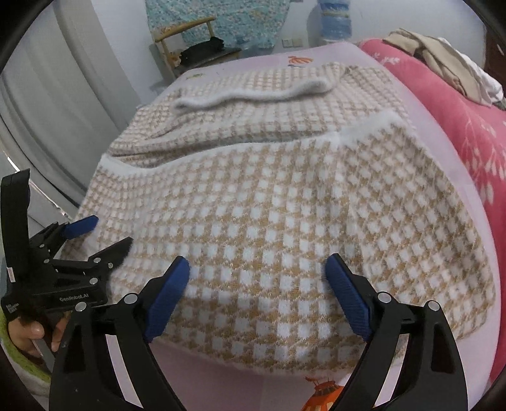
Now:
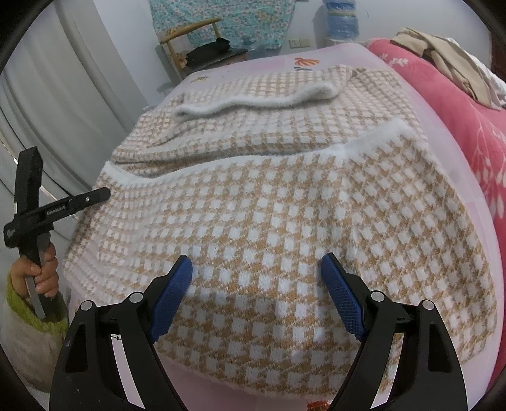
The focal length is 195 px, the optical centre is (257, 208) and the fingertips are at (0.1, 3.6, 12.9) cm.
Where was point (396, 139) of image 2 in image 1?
[387, 128]
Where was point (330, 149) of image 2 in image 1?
[325, 136]
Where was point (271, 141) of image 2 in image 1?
[270, 129]
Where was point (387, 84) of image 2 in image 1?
[379, 80]
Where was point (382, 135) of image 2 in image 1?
[374, 124]
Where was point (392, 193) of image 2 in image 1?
[385, 175]
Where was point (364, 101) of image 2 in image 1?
[356, 95]
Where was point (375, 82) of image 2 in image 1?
[367, 78]
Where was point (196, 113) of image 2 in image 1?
[195, 105]
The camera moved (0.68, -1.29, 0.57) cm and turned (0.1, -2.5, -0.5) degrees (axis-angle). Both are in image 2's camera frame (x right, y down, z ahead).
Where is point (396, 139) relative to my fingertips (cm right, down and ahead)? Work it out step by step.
Same point in image 1: (387, 128)
Lens distortion: too large to triangulate
Estimated depth ≈ 11.5 cm
Right of the camera ≈ 10.7 cm
Down from the camera ≈ -5.3 cm
Offset = (right, down, depth) - fingertips = (10.7, -5.3, 11.5) - (0.1, 3.6, 12.9) = (10.6, -8.9, -1.4) cm
Would the fingertips close on that exact spot? no
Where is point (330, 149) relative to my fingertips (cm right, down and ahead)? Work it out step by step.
Same point in image 1: (325, 136)
Lens distortion: too large to triangulate
Estimated depth ≈ 13.5 cm
Right of the camera ≈ 5.4 cm
Down from the camera ≈ -4.4 cm
Offset = (right, down, depth) - fingertips = (5.4, -4.4, 13.5) - (0.1, 3.6, 12.9) = (5.3, -8.0, 0.6) cm
Would the fingertips close on that exact spot? no
